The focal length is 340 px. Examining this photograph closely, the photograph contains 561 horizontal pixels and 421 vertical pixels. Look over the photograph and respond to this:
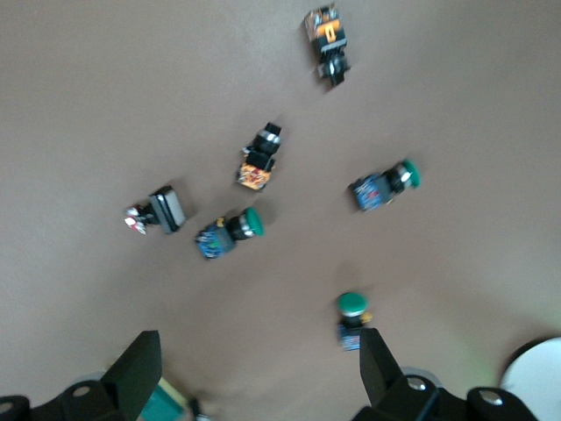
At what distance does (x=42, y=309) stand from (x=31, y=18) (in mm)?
339

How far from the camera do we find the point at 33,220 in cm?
40.0

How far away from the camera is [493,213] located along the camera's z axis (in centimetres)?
47.0

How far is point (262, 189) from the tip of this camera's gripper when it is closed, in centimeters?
25.7

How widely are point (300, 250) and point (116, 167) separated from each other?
0.812 ft

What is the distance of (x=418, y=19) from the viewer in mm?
381

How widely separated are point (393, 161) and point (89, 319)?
44.8cm

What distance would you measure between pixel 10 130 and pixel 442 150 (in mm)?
506

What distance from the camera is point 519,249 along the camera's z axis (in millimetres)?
493

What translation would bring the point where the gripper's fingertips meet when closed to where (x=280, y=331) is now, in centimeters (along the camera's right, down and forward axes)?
(0.7, 11.2, 32.5)

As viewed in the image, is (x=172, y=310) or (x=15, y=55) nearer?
(x=15, y=55)

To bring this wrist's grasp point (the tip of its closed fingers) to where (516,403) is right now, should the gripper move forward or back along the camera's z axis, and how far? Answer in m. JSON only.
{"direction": "back", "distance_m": 0.070}

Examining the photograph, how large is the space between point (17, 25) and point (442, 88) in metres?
0.47

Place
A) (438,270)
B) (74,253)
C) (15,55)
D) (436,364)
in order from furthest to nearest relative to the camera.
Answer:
(436,364) > (438,270) > (74,253) > (15,55)

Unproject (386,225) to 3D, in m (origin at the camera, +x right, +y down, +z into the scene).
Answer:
(0.139, 0.019, 0.456)

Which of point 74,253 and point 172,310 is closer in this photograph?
point 74,253

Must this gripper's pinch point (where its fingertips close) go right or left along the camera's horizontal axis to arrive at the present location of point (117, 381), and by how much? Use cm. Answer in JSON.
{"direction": "left", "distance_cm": 4.4}

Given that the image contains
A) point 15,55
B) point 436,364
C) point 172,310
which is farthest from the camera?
point 436,364

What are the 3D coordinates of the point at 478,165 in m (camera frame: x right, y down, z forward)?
(0.258, -0.062, 0.445)

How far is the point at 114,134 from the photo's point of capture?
0.38m

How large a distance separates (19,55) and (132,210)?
0.634ft

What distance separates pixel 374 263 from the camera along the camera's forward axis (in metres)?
0.47

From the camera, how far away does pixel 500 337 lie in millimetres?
540

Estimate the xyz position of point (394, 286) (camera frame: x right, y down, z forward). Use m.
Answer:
(0.162, 0.107, 0.488)

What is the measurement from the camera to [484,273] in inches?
19.63

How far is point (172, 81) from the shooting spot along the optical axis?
37.1 centimetres

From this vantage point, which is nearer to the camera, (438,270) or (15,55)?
(15,55)
